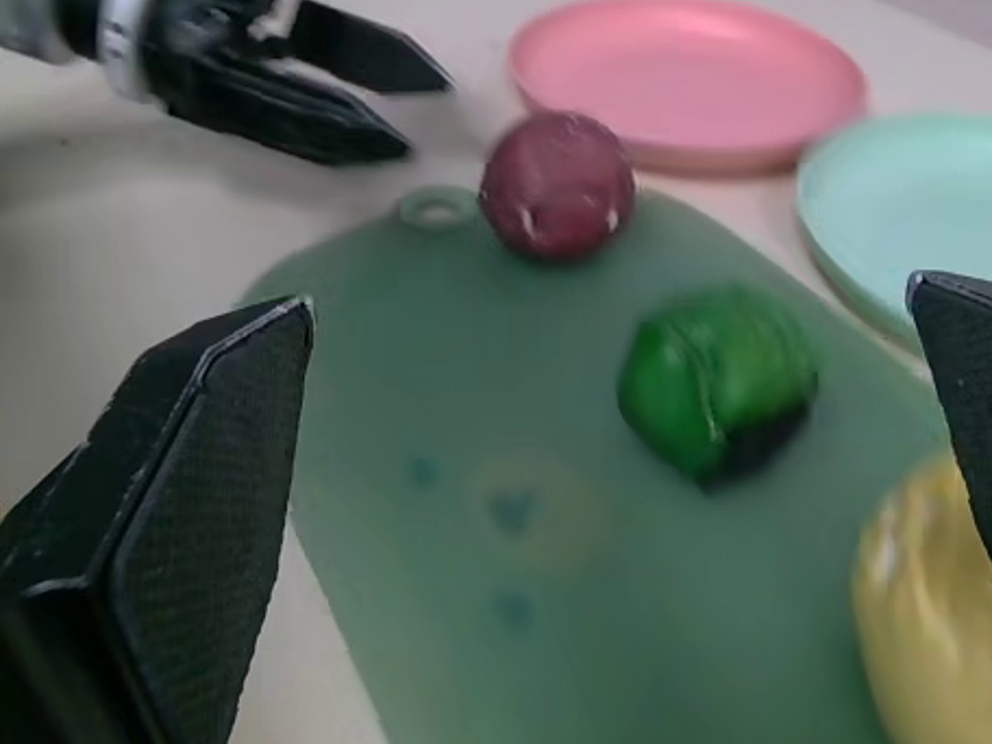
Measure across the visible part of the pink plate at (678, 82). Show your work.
Real size ≈ 18.8 cm
Edge pixels: (513, 69), (864, 98)
Size in the image = √((864 - 513)² + (98 - 69)²) = 352 px
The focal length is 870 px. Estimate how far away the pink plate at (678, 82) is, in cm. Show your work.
Depth = focal length × real size / size in the image = 870 × 18.8 / 352 = 46.5 cm
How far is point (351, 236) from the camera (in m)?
0.36
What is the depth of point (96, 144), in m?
0.41
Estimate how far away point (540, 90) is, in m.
0.47
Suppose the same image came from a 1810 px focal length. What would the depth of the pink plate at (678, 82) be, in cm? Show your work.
Depth = focal length × real size / size in the image = 1810 × 18.8 / 352 = 96.7 cm
